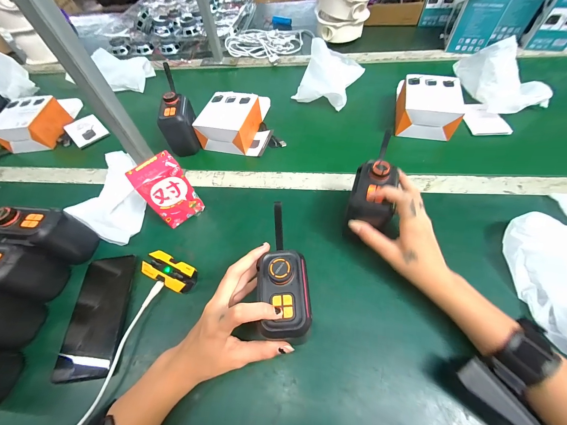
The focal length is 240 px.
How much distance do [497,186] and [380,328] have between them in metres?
0.319

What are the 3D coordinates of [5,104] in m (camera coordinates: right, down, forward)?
(-0.643, -0.250, 0.567)

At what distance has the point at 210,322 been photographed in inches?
9.08

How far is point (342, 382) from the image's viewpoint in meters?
0.280

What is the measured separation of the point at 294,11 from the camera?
2.939 ft

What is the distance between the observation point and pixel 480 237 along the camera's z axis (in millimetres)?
357

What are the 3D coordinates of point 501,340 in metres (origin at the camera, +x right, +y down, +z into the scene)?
(0.212, 0.125, 0.239)

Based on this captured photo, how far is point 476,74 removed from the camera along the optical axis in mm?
522

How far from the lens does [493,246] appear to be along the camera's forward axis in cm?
34.4

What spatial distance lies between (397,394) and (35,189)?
28.21 inches

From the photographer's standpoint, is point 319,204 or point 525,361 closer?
point 525,361

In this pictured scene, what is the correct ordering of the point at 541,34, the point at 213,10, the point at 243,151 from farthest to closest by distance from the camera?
the point at 213,10 → the point at 541,34 → the point at 243,151

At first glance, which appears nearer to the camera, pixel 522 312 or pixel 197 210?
pixel 522 312

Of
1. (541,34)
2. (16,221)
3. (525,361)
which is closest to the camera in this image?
(525,361)

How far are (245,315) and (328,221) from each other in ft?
0.727

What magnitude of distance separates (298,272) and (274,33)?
78.5 centimetres

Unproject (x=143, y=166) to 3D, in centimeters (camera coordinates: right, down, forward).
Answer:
(-19.4, -6.4, 33.9)

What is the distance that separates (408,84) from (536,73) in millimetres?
539

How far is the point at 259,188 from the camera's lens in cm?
44.0

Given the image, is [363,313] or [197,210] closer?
[363,313]

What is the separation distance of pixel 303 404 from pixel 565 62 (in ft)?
3.371

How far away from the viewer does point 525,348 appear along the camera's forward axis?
0.752ft

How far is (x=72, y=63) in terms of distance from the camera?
11.47 inches
